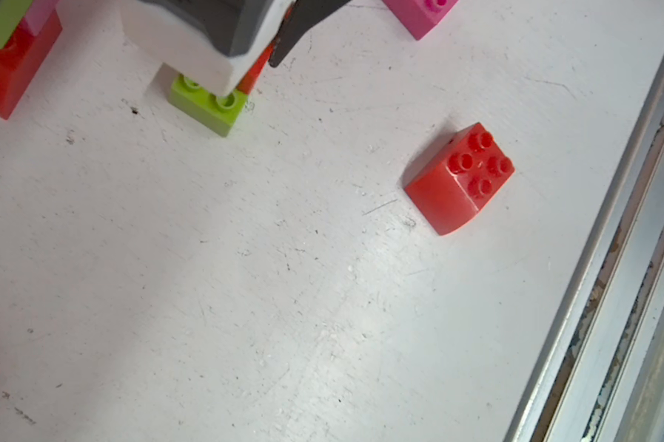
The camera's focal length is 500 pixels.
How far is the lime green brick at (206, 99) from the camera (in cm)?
21.9
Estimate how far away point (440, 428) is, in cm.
25.5
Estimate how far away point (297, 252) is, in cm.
24.4
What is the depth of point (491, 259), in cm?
27.3
